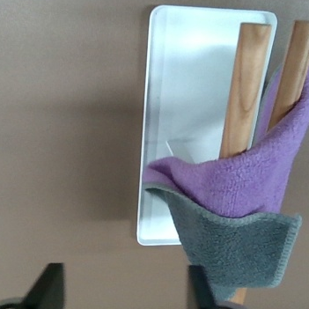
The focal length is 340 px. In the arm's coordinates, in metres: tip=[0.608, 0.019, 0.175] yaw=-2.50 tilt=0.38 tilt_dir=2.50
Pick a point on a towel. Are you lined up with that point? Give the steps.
Towel: pixel (251, 183)
Spot straight below the gripper: (113, 148)
Gap right in the picture ~ 0.076 m
Gap up in the picture ~ 0.030 m (measured parallel to the ground, though from here the point appears below the landing spot)
Picture right, in the arm's axes = (cos(yaw), sin(yaw)) = (cos(-2.50), sin(-2.50)) = (-0.801, -0.598)
Picture up, in the arm's axes = (-sin(yaw), cos(yaw)) = (0.598, -0.801)
Move = gap right * picture right + gap up * picture up = 0.076 * (-0.801, -0.598) + 0.030 * (0.598, -0.801) = (-0.043, -0.069) m
New position = tip + move = (0.608, 0.019) + (-0.043, -0.069) = (0.565, -0.050) m
Length of the move = sqrt((-0.043)**2 + (-0.069)**2) = 0.081 m
Lined up (within 0.02 m)? 0.081 >= 0.02, so no
